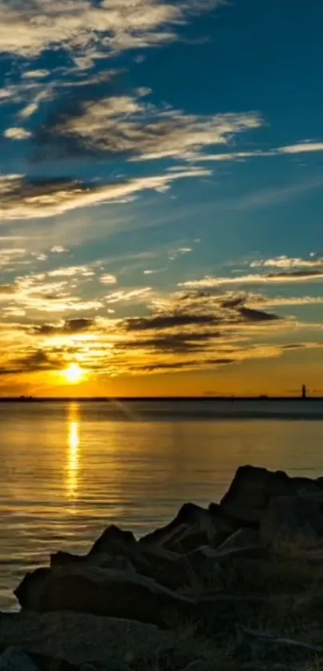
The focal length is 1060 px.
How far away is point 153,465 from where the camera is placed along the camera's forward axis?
2749 inches

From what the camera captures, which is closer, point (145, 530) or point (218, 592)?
point (218, 592)

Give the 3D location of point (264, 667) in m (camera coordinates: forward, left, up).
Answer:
(11.55, -1.12, -3.63)

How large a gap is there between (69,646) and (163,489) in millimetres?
38012

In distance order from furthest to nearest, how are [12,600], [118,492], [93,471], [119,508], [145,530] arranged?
[93,471] > [118,492] > [119,508] > [145,530] > [12,600]

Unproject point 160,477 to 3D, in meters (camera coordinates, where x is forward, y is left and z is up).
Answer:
(58.94, 0.04, -7.92)

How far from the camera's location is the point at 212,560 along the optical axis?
52.1 feet

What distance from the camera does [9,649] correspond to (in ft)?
37.6

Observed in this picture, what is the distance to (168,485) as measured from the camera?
52500 mm

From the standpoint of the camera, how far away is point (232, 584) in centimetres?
1543

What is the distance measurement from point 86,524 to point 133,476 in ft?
76.8

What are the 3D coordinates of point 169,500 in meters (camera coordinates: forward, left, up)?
(44.81, -0.34, -7.01)

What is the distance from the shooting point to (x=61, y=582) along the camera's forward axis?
49.5 ft

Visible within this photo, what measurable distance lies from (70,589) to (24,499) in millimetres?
32143

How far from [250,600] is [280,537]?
6.74 feet

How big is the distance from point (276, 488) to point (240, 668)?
322 inches

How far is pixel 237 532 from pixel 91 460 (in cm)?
6054

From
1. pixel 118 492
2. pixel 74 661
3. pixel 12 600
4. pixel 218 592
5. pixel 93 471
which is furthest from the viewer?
pixel 93 471

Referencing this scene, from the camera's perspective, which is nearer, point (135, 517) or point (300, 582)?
point (300, 582)

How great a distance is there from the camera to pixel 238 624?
1350 cm

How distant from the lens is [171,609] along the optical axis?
557 inches

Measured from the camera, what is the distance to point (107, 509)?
41.7 meters
